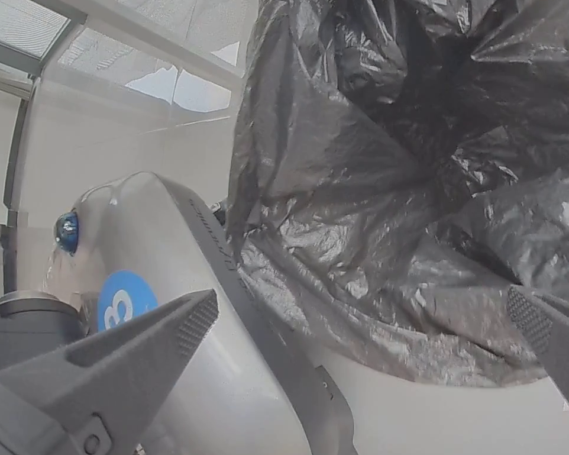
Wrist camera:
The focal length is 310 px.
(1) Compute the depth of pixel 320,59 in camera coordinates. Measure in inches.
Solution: 5.0 inches
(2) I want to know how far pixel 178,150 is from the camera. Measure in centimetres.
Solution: 65.1 centimetres
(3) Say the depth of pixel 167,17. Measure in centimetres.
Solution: 75.4 centimetres
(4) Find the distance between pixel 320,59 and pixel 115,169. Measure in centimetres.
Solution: 90.2 centimetres
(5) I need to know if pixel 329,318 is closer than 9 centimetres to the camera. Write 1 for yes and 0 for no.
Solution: 0
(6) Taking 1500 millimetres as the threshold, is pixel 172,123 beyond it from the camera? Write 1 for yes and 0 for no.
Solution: 0
